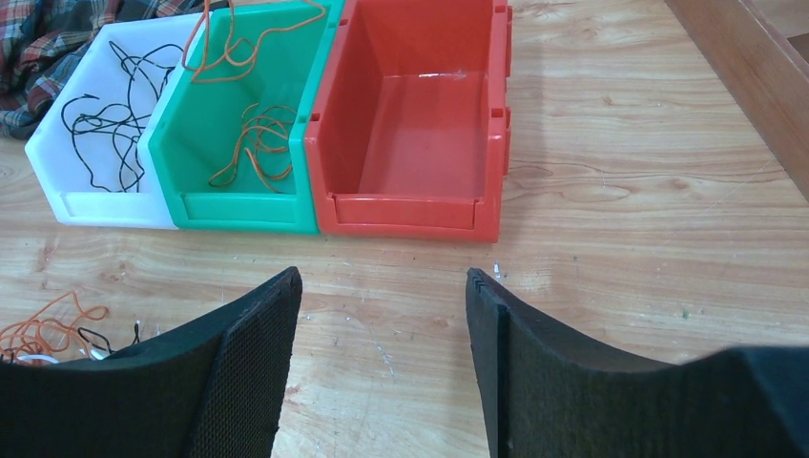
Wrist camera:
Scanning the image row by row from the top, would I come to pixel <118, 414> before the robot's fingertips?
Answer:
No.
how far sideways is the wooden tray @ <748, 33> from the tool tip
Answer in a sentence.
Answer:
The left/right gap between the gripper fingers and the wooden tray @ <748, 33> measures 23.3 centimeters to the right.
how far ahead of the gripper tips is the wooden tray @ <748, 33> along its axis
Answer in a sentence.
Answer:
Ignoring sideways offset, the wooden tray @ <748, 33> is ahead of the fingertips along the approach axis by 18.7 centimeters.
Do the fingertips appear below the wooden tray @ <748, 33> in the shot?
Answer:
Yes.
